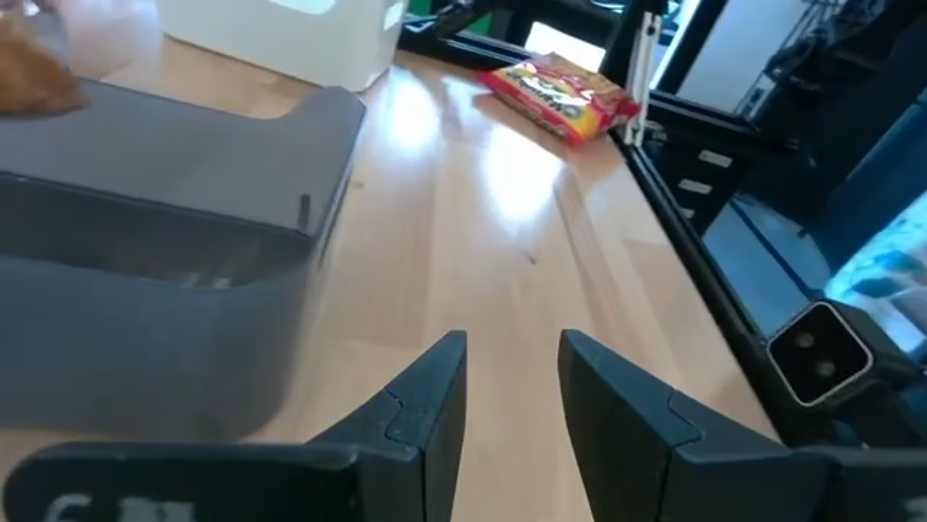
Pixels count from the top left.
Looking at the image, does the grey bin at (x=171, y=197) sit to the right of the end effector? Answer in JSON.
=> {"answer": false}
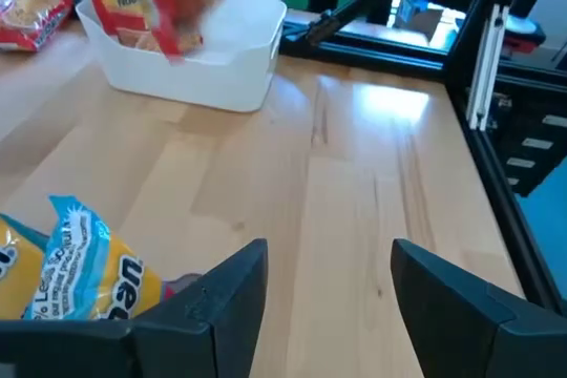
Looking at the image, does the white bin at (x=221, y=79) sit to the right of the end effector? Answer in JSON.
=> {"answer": false}
